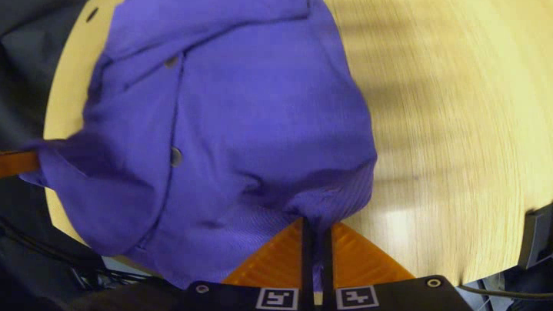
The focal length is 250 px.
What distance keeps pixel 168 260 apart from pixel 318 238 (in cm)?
17.2

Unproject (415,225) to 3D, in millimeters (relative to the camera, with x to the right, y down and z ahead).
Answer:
(111, 70, 173)

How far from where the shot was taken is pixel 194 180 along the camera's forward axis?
0.222m

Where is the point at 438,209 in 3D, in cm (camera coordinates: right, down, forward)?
(13.0, 5.6, 16.8)

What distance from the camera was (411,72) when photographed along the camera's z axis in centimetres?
18.2

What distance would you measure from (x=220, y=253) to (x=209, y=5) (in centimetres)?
29.4

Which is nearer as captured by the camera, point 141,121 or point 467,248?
point 467,248

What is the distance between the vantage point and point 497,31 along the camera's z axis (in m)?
0.148

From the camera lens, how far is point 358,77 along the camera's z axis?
19.6cm

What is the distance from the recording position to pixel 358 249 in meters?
0.112

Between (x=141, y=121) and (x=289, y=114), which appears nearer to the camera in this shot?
(x=289, y=114)

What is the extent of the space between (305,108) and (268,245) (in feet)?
0.420

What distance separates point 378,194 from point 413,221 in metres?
0.041

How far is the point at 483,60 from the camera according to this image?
0.157 m

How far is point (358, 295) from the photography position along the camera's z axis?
0.071m

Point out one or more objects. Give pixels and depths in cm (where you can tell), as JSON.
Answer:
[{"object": "dark stand", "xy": [538, 235]}, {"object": "table", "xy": [491, 66], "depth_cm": 15.4}]

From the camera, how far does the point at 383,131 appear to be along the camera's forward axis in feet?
0.613

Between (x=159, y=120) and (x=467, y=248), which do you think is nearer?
(x=467, y=248)
